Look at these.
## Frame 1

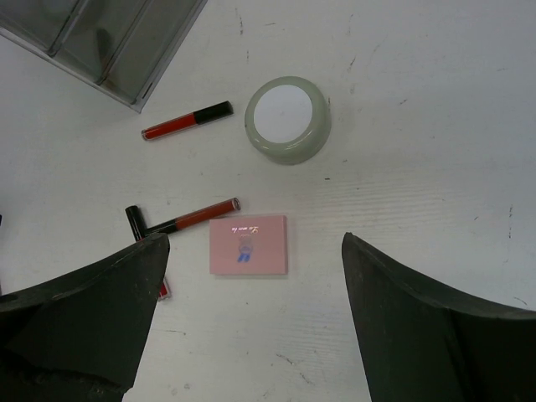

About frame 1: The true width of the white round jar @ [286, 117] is 7.3 centimeters.
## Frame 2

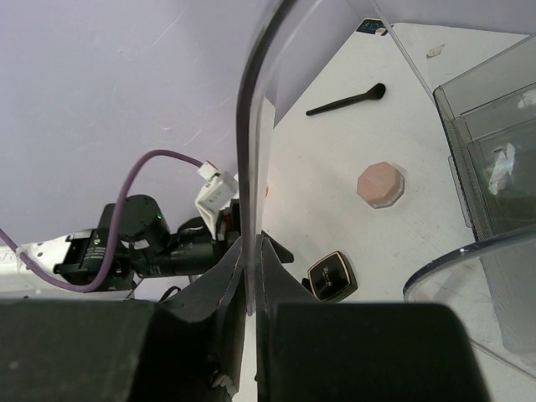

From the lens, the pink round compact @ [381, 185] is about 47.8 centimeters away.
